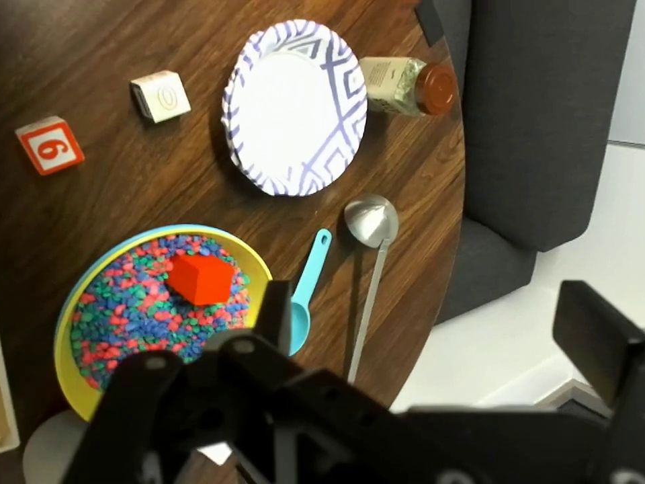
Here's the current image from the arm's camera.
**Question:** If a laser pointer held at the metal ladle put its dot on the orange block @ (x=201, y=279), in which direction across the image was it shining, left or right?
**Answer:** Left

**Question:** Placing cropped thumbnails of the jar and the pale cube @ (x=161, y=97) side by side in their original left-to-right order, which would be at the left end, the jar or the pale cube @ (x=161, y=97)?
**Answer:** The pale cube

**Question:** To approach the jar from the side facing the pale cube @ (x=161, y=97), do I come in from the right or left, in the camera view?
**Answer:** Left

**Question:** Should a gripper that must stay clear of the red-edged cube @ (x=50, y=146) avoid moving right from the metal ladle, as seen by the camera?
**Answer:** No

